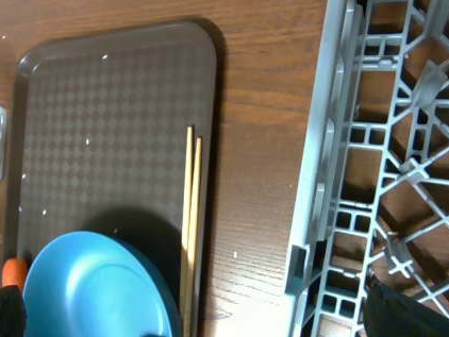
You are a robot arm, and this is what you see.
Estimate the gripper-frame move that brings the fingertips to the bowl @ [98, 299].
Using the gripper's own axes, the move from the fingertips to the bowl @ [98, 299] is 11.6 centimeters left, 21.0 centimeters down and 23.4 centimeters forward.

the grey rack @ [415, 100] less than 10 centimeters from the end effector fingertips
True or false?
False

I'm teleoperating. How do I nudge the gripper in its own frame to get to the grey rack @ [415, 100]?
It's 14.1 centimeters right, 3.0 centimeters up and 15.7 centimeters forward.

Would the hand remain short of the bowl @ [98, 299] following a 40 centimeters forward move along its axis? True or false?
False

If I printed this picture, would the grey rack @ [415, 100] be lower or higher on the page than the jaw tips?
The grey rack @ [415, 100] is higher in the picture.

